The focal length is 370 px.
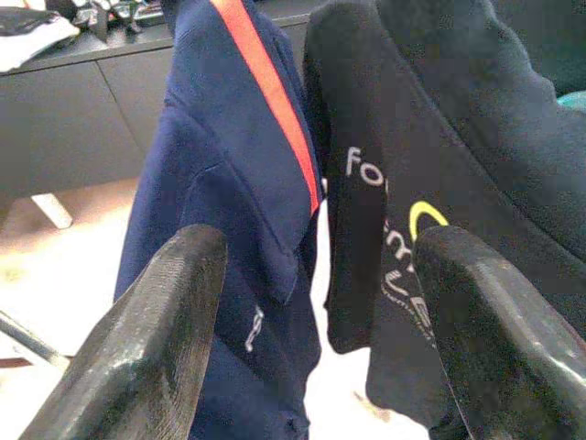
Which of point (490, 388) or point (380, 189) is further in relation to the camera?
point (380, 189)

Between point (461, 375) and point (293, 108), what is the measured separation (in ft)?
0.52

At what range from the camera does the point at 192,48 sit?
16.9cm

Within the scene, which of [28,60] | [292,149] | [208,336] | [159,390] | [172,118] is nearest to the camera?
[159,390]

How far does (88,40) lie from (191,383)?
38.11 inches

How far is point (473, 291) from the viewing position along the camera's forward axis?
0.07 metres

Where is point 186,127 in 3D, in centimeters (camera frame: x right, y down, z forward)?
(-5.1, -4.4, 17.5)

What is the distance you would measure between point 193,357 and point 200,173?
125mm

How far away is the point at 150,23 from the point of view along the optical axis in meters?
0.84

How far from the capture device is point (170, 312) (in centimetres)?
6.2

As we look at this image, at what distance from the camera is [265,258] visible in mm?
237

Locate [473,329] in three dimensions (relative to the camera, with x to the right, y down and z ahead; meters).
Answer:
(0.034, 0.021, 0.070)

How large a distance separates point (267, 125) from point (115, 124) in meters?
0.82

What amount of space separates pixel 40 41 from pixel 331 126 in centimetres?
82.3

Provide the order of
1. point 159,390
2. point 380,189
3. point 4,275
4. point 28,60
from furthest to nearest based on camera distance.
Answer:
1. point 4,275
2. point 28,60
3. point 380,189
4. point 159,390

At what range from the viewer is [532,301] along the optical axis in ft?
0.21

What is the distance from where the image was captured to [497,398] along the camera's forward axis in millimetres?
63

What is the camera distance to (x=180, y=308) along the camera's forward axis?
0.209 feet

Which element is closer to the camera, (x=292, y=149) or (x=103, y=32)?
(x=292, y=149)

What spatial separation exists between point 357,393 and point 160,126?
2.456 feet

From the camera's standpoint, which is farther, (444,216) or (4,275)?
(4,275)

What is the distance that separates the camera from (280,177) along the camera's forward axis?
0.21 metres

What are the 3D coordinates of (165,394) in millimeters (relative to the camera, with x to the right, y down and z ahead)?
(-21, 28, 59)
